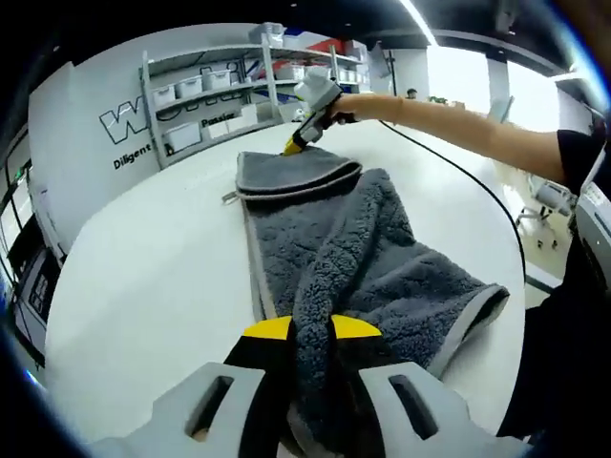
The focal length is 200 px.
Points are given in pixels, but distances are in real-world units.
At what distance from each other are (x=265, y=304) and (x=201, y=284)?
7.8 centimetres

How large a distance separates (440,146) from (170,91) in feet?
7.682

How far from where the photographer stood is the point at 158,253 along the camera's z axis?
213 millimetres

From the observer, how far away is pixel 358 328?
0.090 meters

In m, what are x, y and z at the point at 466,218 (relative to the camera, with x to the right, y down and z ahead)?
(0.188, -0.013, 0.189)

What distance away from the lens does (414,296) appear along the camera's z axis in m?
0.115

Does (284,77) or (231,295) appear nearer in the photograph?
(231,295)

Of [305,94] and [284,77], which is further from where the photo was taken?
[284,77]

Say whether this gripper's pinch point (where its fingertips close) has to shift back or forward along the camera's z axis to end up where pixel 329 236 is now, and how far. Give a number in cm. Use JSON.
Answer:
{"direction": "forward", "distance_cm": 3.3}

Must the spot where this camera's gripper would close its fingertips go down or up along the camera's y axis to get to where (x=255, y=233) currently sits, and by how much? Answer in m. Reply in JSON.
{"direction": "up", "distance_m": 0.046}

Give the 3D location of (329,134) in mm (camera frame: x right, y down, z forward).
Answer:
(73, -340, 671)

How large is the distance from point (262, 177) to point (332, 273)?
0.665ft

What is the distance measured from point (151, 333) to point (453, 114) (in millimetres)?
485

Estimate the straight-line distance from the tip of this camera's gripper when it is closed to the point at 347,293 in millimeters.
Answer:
28

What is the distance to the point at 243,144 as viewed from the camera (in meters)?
0.751

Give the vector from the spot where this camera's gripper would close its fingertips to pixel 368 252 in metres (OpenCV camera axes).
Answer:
(0.047, -0.033, 0.023)

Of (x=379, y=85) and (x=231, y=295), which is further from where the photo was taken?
(x=379, y=85)

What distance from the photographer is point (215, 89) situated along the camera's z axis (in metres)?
1.659

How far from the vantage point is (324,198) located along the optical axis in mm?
232

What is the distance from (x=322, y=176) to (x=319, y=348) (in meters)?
0.206

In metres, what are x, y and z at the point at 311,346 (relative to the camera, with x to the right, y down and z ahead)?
(0.001, 0.059, 0.088)

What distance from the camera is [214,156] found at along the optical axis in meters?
0.662

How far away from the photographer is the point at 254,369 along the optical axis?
0.204 ft

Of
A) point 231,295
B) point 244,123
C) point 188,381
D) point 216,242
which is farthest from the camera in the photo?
point 244,123

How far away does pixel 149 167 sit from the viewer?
70.28 inches

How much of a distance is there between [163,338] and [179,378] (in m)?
0.042

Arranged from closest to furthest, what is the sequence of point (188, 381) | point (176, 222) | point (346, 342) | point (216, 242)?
point (188, 381), point (346, 342), point (216, 242), point (176, 222)
